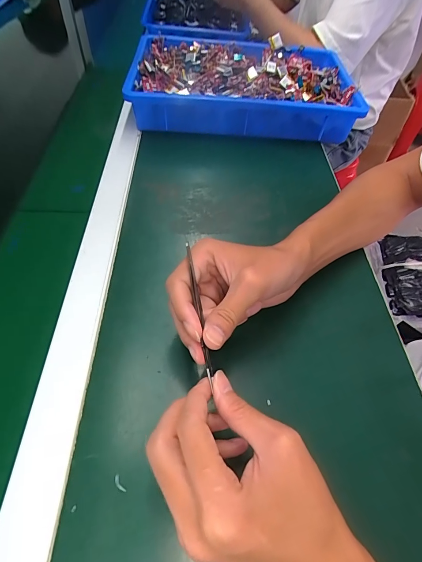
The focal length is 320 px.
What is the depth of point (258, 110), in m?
0.52
